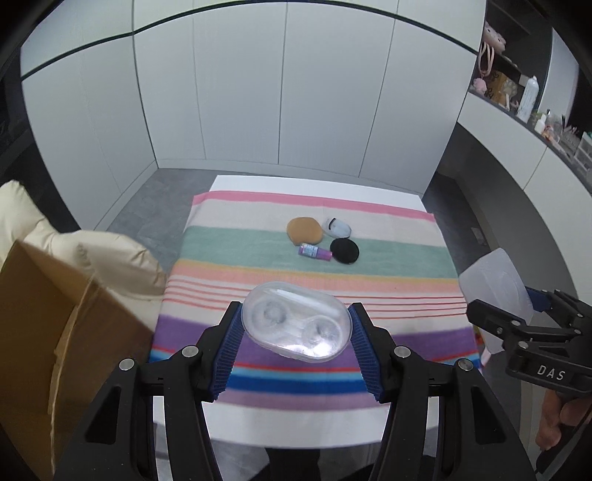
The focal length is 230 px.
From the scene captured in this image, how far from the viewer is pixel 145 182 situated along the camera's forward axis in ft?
4.04

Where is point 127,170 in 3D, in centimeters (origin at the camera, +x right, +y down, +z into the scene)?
(-99.1, -46.2, 102.7)

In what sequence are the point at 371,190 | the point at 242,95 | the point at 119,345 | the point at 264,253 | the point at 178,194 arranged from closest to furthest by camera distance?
the point at 119,345 < the point at 264,253 < the point at 371,190 < the point at 242,95 < the point at 178,194

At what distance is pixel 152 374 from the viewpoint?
0.207 feet

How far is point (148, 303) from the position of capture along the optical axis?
35.2 cm

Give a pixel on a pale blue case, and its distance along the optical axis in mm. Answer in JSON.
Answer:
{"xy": [337, 228], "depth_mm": 420}

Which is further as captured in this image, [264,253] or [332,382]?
[264,253]

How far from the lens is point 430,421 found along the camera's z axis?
0.691ft

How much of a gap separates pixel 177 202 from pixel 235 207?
856 mm

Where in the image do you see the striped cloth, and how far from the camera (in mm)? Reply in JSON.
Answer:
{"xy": [259, 241], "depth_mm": 403}

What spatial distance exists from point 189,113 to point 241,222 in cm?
105.4

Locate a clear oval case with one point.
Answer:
[296, 324]

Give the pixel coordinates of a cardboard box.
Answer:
(44, 322)

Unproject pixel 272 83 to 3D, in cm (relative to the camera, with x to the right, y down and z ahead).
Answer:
(-10.1, -79.4, 88.0)

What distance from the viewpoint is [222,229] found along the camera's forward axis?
413 mm

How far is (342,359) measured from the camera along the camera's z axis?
0.920 feet

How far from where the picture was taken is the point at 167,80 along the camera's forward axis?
850 mm

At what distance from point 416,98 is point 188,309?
3.907 feet

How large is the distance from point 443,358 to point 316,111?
1.11 meters

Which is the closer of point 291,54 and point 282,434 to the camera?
point 282,434

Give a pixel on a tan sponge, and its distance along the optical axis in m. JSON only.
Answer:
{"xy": [304, 229], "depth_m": 0.413}

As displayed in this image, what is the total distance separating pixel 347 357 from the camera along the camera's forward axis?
0.28 m

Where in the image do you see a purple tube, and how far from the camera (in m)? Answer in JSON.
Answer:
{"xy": [315, 252], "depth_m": 0.381}
